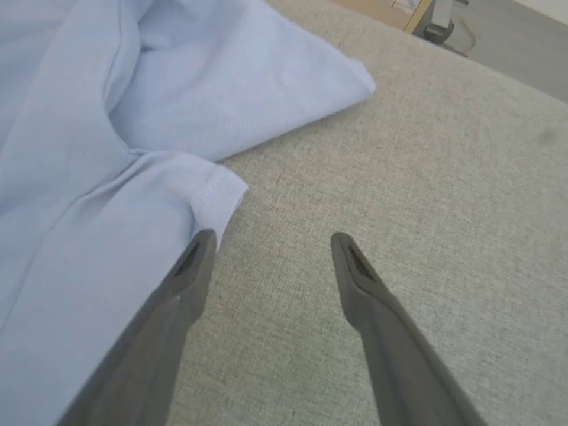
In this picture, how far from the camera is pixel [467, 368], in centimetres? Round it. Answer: 14
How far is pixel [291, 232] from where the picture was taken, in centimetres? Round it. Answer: 14
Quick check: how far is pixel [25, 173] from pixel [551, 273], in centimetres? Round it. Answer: 27
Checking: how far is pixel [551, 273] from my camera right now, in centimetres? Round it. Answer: 17
